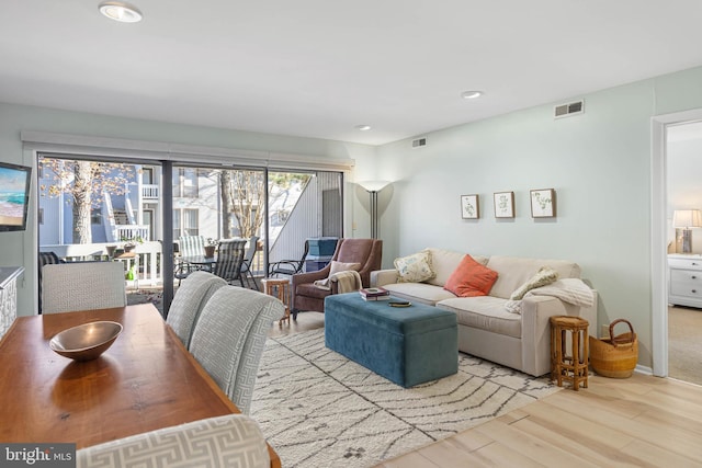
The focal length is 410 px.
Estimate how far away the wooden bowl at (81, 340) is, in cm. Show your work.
Edges: (50, 346), (123, 329)
Physical span: about 30.1 cm
Apparent span = sqrt((123 - 50)^2 + (346 - 329)^2) = 75 px
Distance from the camera = focal length * physical span / apparent span = 410 * 30.1 / 75 = 164.5 cm
